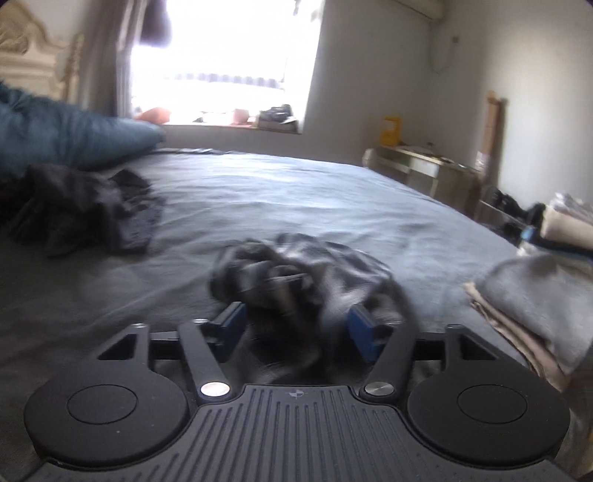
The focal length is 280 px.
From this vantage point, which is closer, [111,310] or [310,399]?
[310,399]

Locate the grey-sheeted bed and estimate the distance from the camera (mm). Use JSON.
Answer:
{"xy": [296, 193], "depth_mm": 801}

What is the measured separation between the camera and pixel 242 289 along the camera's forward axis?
24.5 centimetres

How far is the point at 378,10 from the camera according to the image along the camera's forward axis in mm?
1786

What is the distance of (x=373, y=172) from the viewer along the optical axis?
1.517m

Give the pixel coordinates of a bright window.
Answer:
(226, 62)

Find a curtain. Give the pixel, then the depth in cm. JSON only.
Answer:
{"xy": [99, 55], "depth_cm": 128.6}

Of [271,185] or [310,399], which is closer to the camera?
[310,399]

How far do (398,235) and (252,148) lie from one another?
1791 millimetres

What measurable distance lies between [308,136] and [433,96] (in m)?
1.297

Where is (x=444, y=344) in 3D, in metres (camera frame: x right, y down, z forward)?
(0.050, 0.035, 0.082)

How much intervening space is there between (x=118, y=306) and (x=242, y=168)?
2.770 ft

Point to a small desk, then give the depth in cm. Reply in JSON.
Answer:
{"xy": [423, 167], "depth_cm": 182.8}

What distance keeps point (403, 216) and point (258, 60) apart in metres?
2.454

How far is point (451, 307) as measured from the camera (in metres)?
0.362

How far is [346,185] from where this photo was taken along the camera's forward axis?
99.3cm

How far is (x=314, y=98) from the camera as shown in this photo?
2046 mm

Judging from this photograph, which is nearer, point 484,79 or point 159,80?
point 484,79

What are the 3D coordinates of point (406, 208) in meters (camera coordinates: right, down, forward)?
(0.341, -0.111, 0.845)

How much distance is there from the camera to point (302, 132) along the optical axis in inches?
84.80

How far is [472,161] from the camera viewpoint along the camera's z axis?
1844mm
